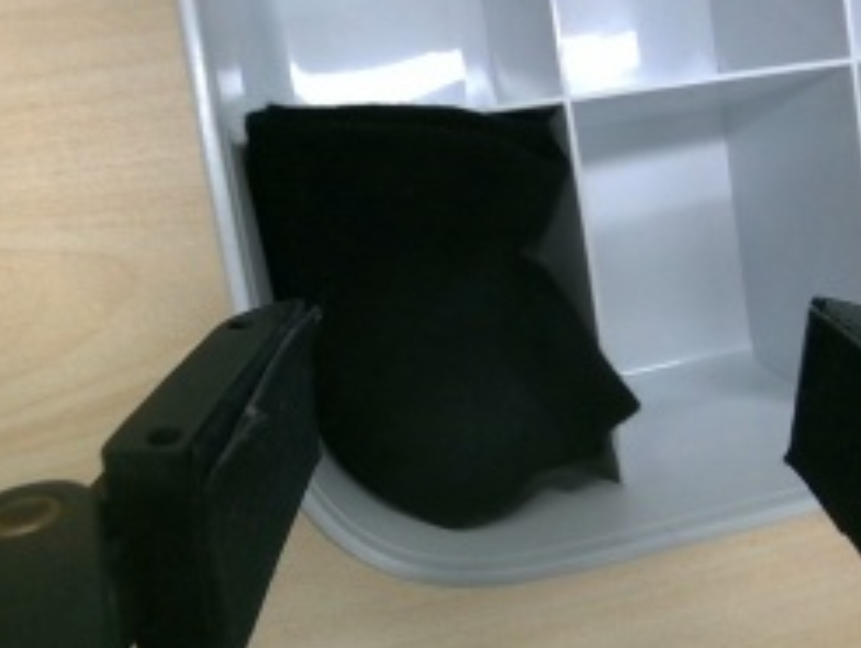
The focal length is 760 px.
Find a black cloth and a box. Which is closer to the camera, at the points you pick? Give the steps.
Black cloth: at (474, 397), depth ≈ 14.5 cm
Box: at (698, 8), depth ≈ 20.1 cm
Depths: 14.5 < 20.1
Closer to the camera: black cloth
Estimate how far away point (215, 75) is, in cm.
11.3
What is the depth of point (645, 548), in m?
0.129
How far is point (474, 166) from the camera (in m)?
0.133
